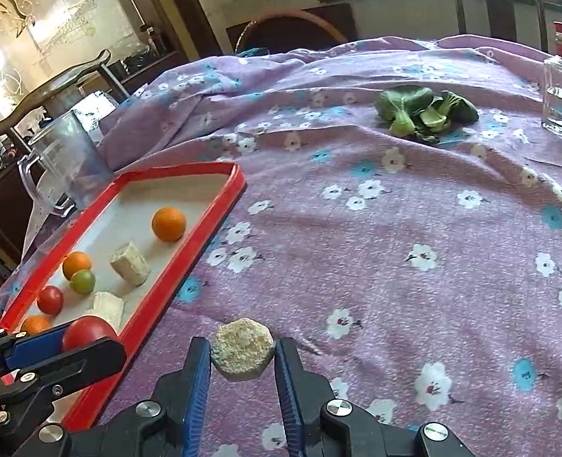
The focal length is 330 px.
Operator: What's farther from the viewpoint: the spot at (22,29) or the spot at (473,277)?
Robot: spot at (22,29)
Operator: distance camera the spot at (466,213)
(Unit: inches) Leave out the unit.
Robot: 9.4
Operator: Is the spot at (159,310) or the spot at (386,79) the nearer one?
Robot: spot at (159,310)
Operator: Can you tell how much farther the camera is from the spot at (359,262) than from the spot at (26,347), in inches? Leave out the unit.
Robot: 4.3
Operator: How far is it from the spot at (466,213) over to the spot at (386,79), in inches? Leave out the unit.
Robot: 12.8
Operator: Estimate the distance that separates the spot at (26,347) and the spot at (22,29). (Unit: inches) Leave out the unit.
Robot: 62.7
Operator: How distant is the spot at (359,262) from the spot at (159,310), in inches? Leave out the unit.
Robot: 6.3
